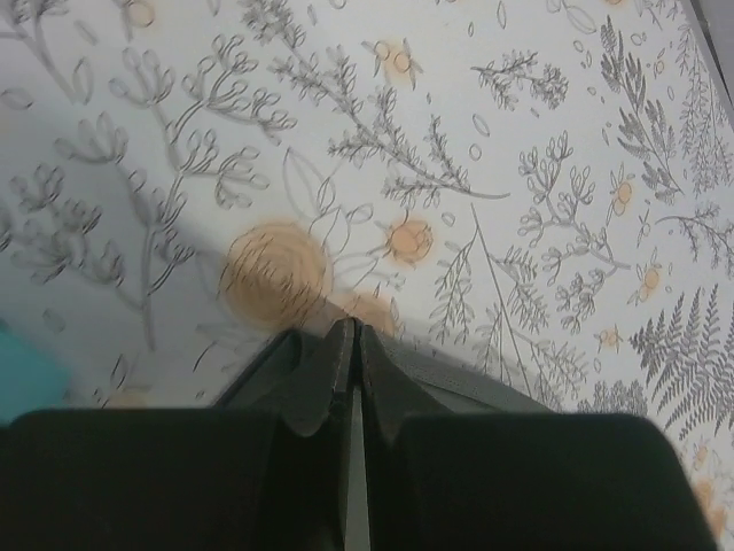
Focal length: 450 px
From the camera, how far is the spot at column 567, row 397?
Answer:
Roughly 9.4 inches.
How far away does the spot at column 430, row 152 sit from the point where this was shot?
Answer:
Roughly 7.0 inches.
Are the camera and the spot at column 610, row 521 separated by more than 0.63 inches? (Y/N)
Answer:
Y.
